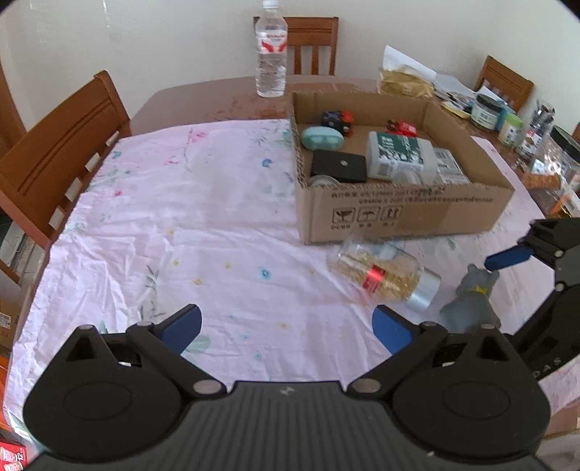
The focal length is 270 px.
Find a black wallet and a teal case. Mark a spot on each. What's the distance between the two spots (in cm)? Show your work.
Black wallet: pixel (339, 166), depth ≈ 30.9 cm
Teal case: pixel (322, 138), depth ≈ 33.9 cm
Gap in the image plane ≈ 5.0 cm
Depth gap = 33.9 − 30.9 = 3.0 cm
Distance = √(gap in the image plane² + depth gap²) = √(5.0² + 3.0²) = 5.8 cm
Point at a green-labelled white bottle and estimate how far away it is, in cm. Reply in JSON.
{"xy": [398, 155], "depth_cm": 27.6}
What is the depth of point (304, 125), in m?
0.405
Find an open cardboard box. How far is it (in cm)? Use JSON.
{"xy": [398, 217], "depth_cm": 24.4}
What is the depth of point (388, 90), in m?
0.514
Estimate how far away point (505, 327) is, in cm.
20.4
